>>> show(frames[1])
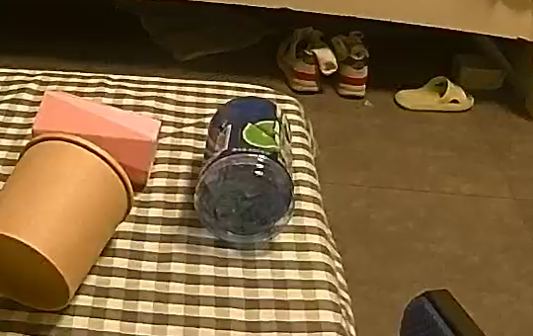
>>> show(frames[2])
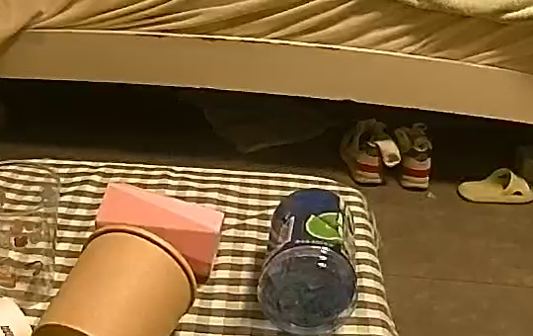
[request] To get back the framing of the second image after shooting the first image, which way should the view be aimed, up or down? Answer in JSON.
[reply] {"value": "up"}
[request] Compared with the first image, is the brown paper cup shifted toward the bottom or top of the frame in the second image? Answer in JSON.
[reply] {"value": "bottom"}
